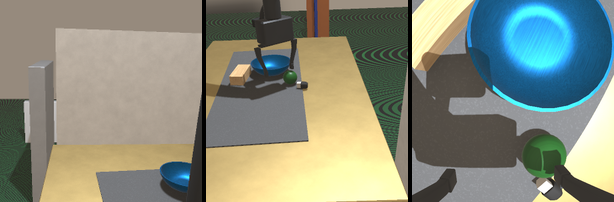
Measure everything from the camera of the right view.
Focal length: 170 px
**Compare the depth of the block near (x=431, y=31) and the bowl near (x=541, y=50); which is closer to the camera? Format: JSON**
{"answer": "block"}

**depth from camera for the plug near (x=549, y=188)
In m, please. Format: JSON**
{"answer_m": 0.163}

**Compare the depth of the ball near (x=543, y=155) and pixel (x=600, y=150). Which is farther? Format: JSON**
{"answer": "pixel (x=600, y=150)"}

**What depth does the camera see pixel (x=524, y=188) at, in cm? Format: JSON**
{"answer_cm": 17.9}

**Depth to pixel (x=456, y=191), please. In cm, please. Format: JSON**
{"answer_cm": 17.5}

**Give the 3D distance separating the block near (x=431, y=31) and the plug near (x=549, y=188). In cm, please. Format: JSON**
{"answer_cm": 19.4}

